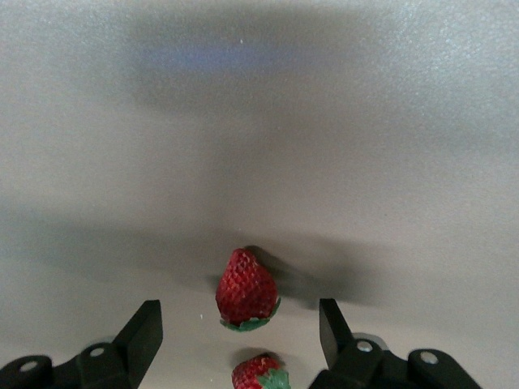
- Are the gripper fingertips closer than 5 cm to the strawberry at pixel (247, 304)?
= yes
